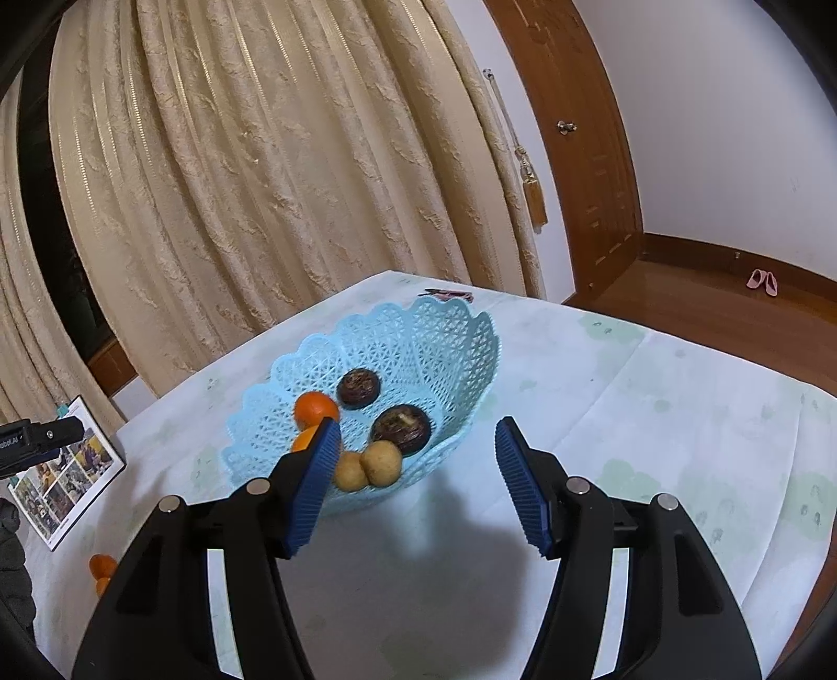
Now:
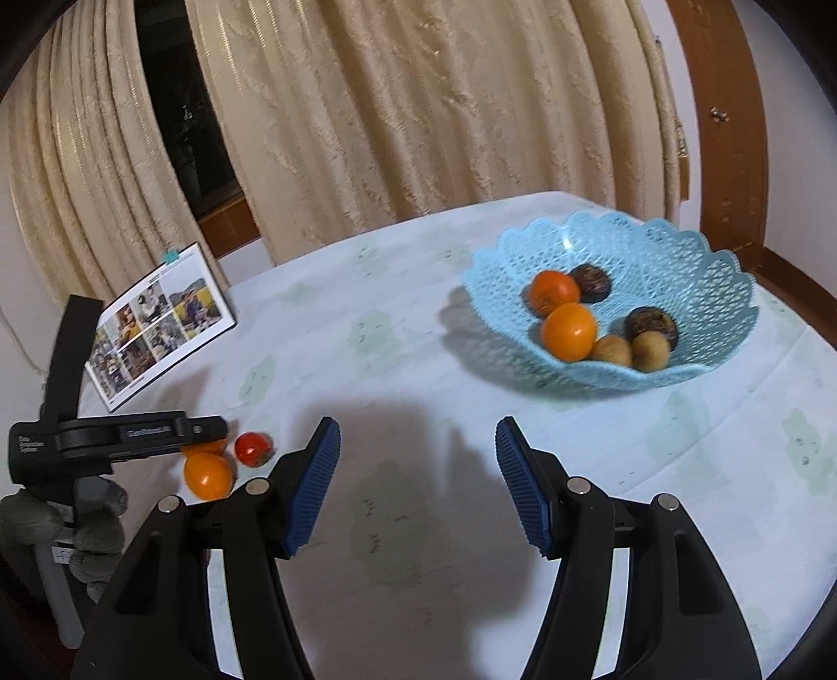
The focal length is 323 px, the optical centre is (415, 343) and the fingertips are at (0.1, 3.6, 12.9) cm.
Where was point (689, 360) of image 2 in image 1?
[447, 436]
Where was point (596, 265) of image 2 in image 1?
[368, 366]
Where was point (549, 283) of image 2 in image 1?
[302, 407]
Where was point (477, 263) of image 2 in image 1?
[246, 401]
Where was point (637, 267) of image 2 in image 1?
[412, 352]
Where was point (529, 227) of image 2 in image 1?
[301, 347]
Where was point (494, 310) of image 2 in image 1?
[261, 444]
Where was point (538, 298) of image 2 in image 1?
[300, 422]
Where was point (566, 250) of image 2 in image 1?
[341, 357]
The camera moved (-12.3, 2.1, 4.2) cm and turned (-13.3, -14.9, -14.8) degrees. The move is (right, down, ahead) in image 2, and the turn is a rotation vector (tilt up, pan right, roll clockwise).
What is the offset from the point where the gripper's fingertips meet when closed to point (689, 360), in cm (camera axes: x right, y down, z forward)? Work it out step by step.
In image 1: (447, 436)
Lens distortion: too large to triangulate
Estimated depth ≈ 14.9 cm
Right of the camera ≈ 17.5 cm
Down from the camera ≈ 1.1 cm
From the fingertips = (right, down, depth) - fingertips = (17.5, 1.1, 14.9) - (0.1, 3.6, 12.9) = (17.4, -2.5, 2.0) cm
Between the fingers? no
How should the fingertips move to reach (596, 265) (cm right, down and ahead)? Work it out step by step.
In image 1: (368, 366)
Lens distortion: too large to triangulate
Estimated depth ≈ 25.7 cm
Right of the camera ≈ 16.7 cm
Down from the camera ≈ -7.2 cm
From the fingertips = (right, down, depth) - fingertips = (16.7, -7.2, 25.7) - (0.1, 3.6, 12.9) = (16.6, -10.8, 12.8) cm
Between the fingers? no
